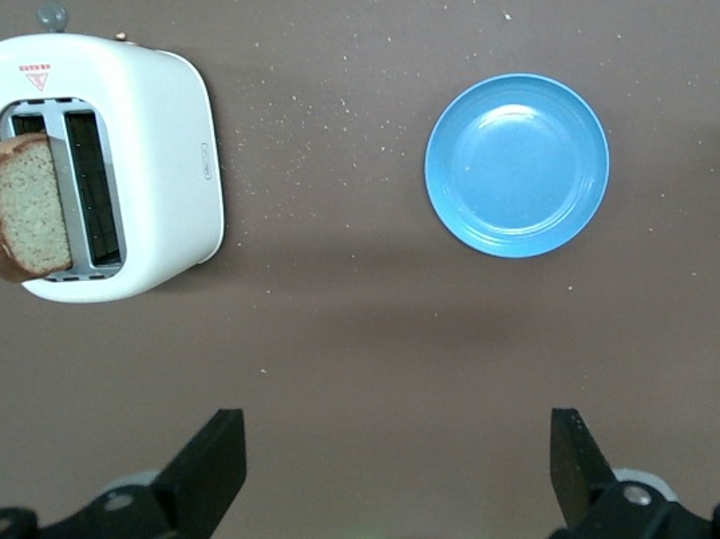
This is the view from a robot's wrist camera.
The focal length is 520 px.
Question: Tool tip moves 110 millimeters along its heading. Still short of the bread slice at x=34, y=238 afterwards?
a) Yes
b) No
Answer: a

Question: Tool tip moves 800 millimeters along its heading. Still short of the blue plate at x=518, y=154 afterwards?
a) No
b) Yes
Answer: a

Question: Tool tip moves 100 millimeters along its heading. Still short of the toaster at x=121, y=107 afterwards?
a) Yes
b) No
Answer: a

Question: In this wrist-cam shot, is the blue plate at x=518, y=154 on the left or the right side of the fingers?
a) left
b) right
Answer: b

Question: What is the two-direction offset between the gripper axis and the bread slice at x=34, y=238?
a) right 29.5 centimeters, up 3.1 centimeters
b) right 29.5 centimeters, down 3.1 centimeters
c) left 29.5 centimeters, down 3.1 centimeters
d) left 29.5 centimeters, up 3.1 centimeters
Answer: d

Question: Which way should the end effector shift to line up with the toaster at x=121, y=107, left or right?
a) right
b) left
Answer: b

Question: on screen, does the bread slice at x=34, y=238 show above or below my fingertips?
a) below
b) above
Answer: b

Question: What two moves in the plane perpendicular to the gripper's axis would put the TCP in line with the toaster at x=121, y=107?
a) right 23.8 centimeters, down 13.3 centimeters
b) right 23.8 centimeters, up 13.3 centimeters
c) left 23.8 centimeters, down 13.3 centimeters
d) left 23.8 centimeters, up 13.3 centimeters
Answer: d

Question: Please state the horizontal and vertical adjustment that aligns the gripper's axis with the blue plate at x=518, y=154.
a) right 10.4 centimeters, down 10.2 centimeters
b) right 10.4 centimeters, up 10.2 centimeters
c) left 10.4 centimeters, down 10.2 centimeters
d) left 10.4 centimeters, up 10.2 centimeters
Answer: b

